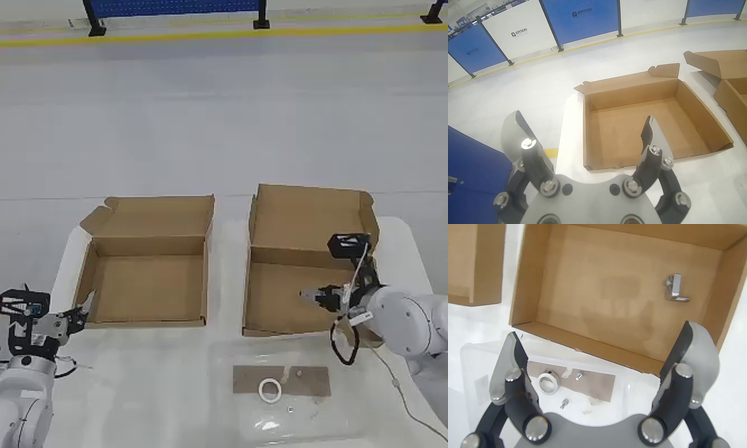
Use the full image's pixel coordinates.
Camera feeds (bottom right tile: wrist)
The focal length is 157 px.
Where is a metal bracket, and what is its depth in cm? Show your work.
Pixel: (676, 288)
Opposite edges: (669, 275), (678, 301)
Span in pixels = sqrt((678 - 669)**2 + (301 - 275)**2) = 28 px
Physical span ~ 4.5 cm
Depth = focal length * physical span / span in pixels = 157 * 4.5 / 28 = 25.2 cm
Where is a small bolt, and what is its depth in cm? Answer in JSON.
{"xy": [579, 375], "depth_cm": 32.1}
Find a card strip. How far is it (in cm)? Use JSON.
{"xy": [597, 384], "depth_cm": 31.5}
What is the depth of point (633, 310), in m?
0.279
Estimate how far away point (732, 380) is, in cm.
25.6
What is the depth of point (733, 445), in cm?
26.5
